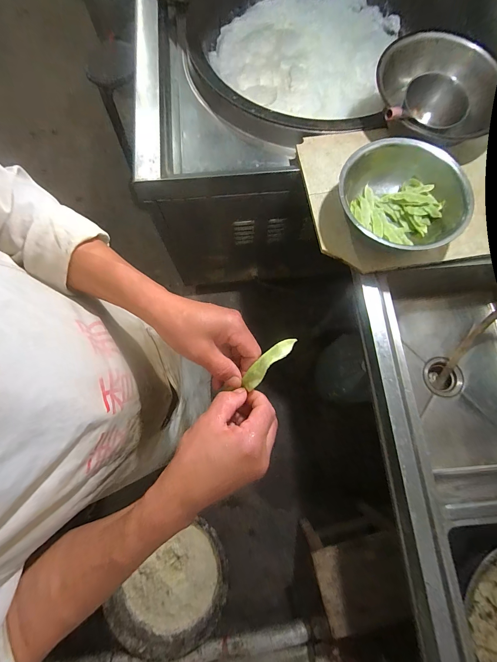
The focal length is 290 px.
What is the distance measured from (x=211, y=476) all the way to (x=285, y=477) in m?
1.157

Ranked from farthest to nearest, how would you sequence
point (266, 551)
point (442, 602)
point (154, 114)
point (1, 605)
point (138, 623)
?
point (266, 551) > point (138, 623) > point (154, 114) > point (442, 602) > point (1, 605)

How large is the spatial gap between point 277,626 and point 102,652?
59.5 cm

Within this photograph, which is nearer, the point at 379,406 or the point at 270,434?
the point at 270,434

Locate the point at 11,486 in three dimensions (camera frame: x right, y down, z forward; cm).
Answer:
(-15.3, 10.0, 18.9)

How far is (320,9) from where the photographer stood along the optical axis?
100.2 centimetres

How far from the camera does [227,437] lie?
27.7 cm

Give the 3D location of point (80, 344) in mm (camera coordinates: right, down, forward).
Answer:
(-156, 13, 273)

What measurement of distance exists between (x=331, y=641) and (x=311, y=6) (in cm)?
214.8

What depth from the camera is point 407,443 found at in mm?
604

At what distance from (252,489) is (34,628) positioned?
3.763ft

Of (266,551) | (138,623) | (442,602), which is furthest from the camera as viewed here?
(266,551)

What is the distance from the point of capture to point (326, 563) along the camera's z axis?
2.815ft

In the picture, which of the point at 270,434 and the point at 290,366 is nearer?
the point at 270,434

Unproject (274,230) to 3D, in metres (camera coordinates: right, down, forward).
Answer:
(0.090, -0.343, 0.997)

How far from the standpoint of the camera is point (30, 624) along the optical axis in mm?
262

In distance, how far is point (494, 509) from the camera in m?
0.559

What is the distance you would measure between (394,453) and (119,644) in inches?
46.54

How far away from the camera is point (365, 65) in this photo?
0.967m

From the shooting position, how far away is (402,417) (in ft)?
2.007

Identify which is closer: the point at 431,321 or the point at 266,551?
the point at 431,321

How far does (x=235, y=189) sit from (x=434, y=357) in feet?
2.382

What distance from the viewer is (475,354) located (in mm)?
854
